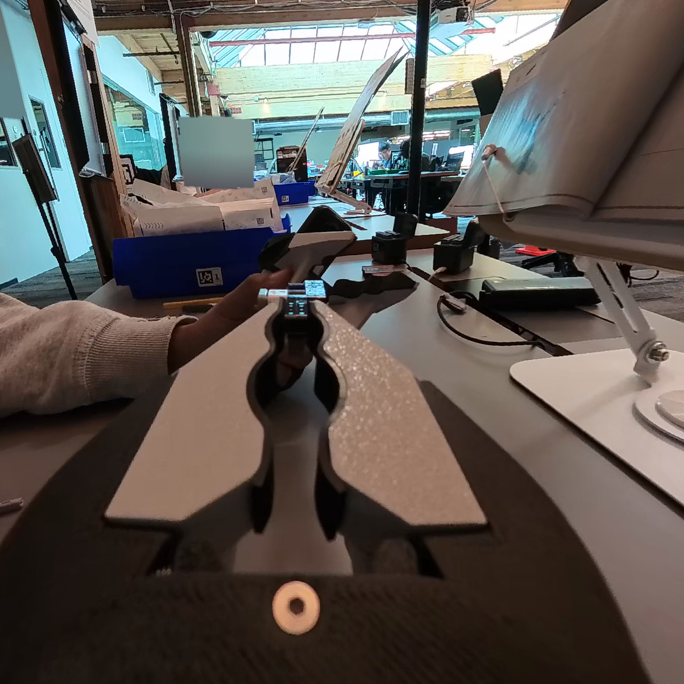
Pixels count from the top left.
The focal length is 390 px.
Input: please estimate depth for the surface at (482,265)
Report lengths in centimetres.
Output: 74.9
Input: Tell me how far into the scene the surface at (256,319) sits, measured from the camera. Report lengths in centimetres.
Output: 11.6
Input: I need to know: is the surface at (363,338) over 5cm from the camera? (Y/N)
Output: Y
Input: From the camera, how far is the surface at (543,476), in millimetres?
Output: 251
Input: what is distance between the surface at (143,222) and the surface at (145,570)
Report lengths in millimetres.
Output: 639
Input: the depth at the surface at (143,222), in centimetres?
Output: 58.1
